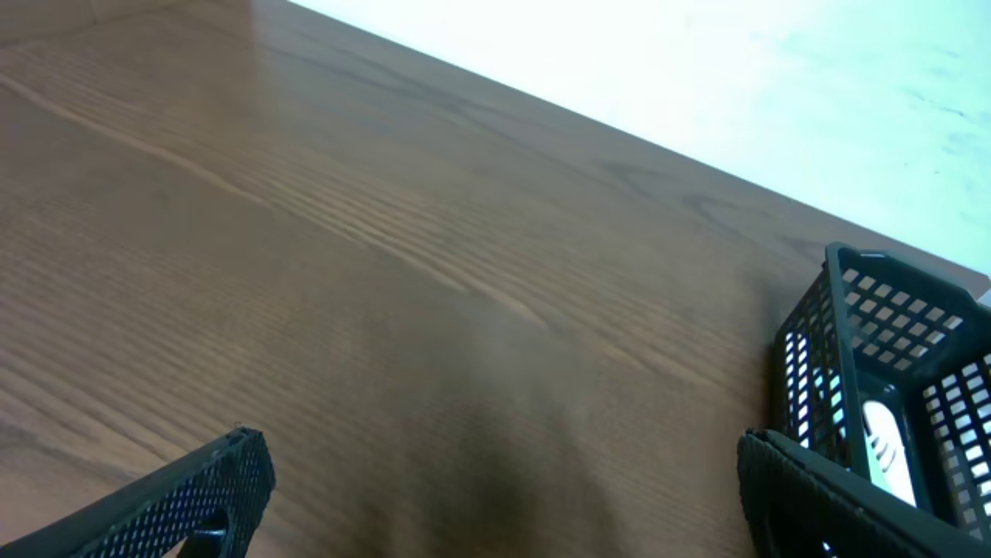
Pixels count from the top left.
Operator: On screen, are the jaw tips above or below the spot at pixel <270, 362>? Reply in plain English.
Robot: In the photo, the jaw tips are below the spot at pixel <270, 362>.
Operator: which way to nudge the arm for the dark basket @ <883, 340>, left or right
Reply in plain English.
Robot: Right, judging by the image.
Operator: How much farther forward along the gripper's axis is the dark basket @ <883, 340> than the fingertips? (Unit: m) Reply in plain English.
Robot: Looks like 0.239 meters.
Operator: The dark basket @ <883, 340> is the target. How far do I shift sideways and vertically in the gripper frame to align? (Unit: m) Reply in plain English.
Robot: The gripper should go 0.282 meters right and 0.129 meters down.
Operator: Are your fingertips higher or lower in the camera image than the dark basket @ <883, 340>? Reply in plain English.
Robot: In the camera image, the fingertips appear lower than the dark basket @ <883, 340>.
